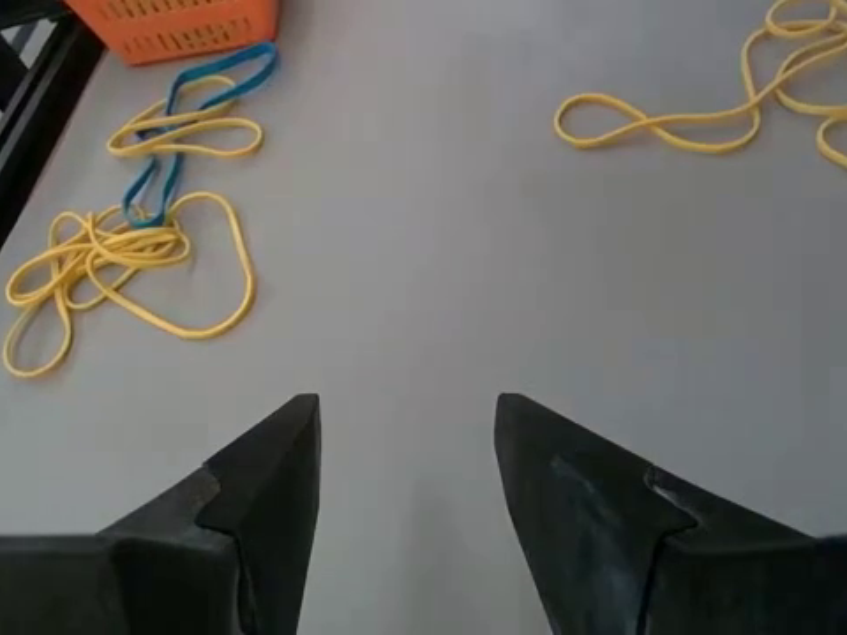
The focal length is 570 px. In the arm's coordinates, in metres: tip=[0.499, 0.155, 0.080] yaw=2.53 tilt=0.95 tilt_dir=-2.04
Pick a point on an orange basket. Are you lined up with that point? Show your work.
Orange basket: pixel (150, 29)
Where the gripper would land, going straight down: (439, 526)
Error right in the picture ~ -0.130 m
Error up in the picture ~ 0.255 m
Picture right, in the arm's axes = (cos(yaw), sin(yaw)) = (cos(2.53), sin(2.53)) = (-0.819, 0.574)
Picture up, in the arm's axes = (-sin(yaw), cos(yaw)) = (-0.574, -0.819)
Move = error right * picture right + error up * picture up = -0.130 * (-0.819, 0.574) + 0.255 * (-0.574, -0.819) = (-0.040, -0.283) m
Goal = tip + move = (0.499, 0.155) + (-0.040, -0.283) = (0.459, -0.128) m
Distance to move = sqrt((-0.040)**2 + (-0.283)**2) = 0.286 m
Lined up (within 0.02 m)? 0.286 >= 0.02, so no
